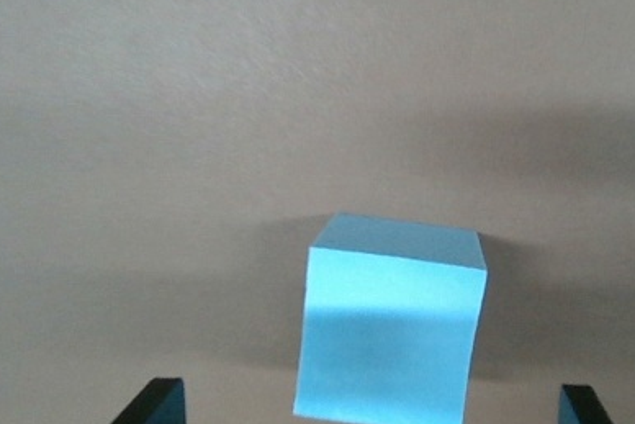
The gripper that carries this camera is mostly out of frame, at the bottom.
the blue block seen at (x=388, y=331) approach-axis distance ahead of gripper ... 37 mm
